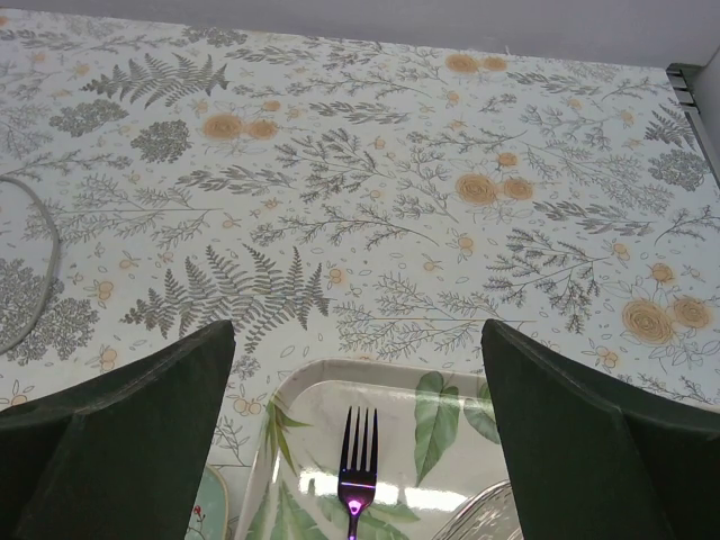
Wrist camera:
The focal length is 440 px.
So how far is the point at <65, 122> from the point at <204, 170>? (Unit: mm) 165 mm
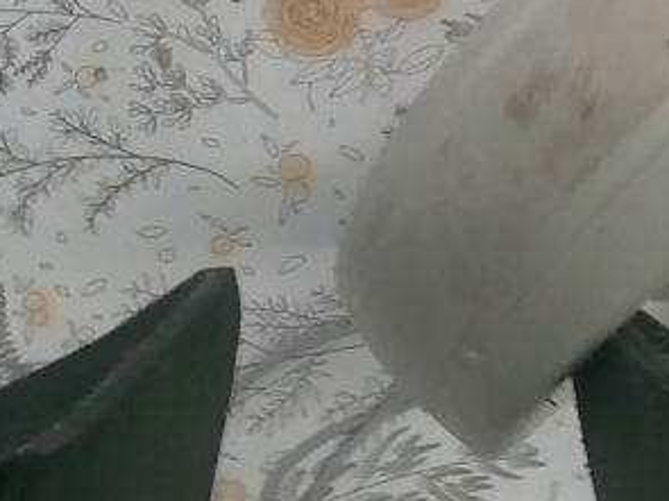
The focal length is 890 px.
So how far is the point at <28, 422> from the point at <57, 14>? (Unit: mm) 314 mm
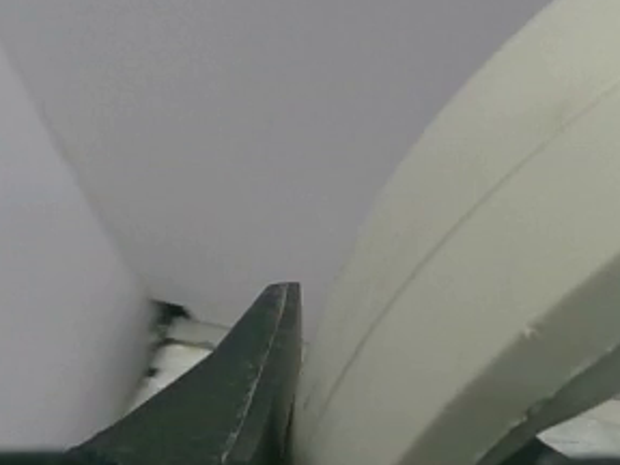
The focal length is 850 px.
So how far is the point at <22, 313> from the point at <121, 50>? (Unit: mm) 205 mm
